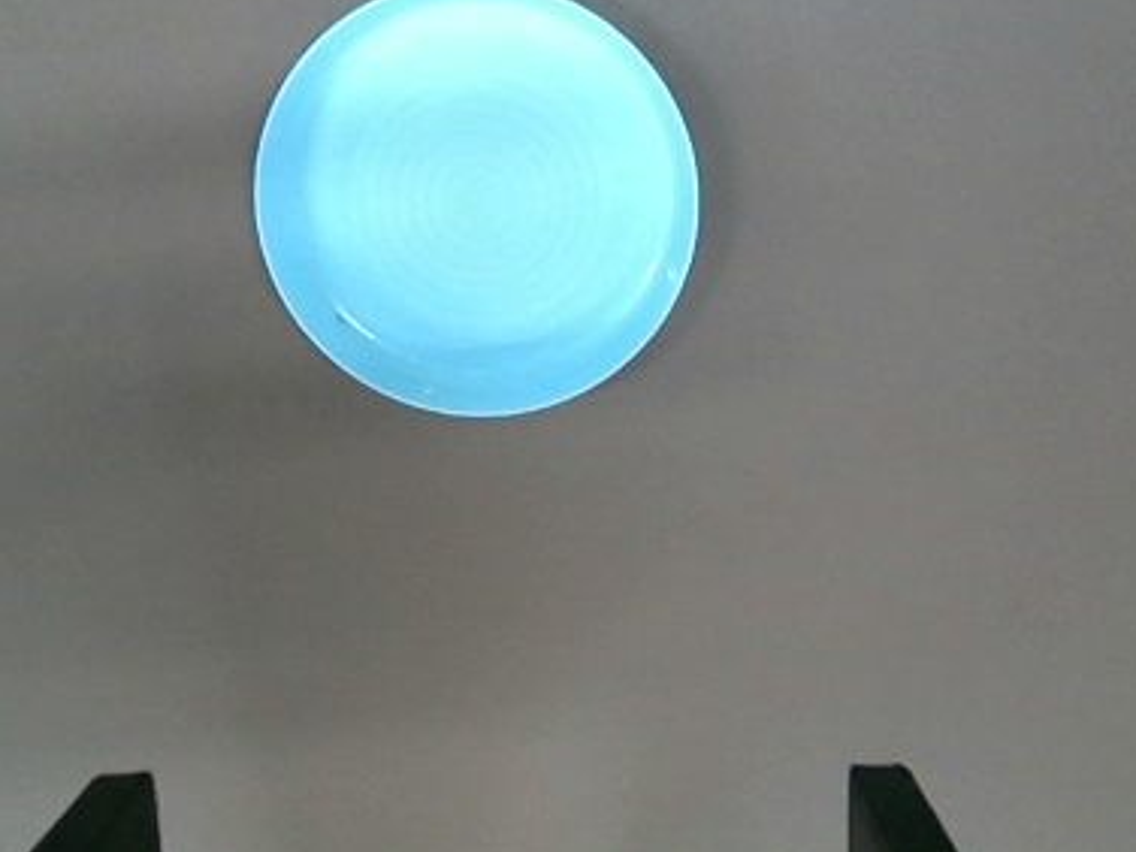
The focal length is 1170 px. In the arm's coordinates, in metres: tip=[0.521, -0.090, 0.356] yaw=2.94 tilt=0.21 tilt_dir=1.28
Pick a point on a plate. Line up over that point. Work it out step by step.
Plate: pixel (475, 200)
Where the gripper would land: (562, 234)
Gap right in the image ≈ -0.037 m
Gap up in the image ≈ 0.016 m
Image right, in the arm's axes = (cos(yaw), sin(yaw)) = (cos(2.94), sin(2.94)) = (-0.980, 0.200)
Image up, in the arm's axes = (-sin(yaw), cos(yaw)) = (-0.200, -0.980)
Move = gap right × image right + gap up × image up = -0.037 × (-0.980, 0.200) + 0.016 × (-0.200, -0.980) = (0.033, -0.023) m
Goal = tip + move = (0.521, -0.090) + (0.033, -0.023) = (0.554, -0.113) m
Length of the move = √(0.033² + (-0.023)²) = 0.040 m
Lined up already (within 0.02 m)? 0.040 ≥ 0.02, so no
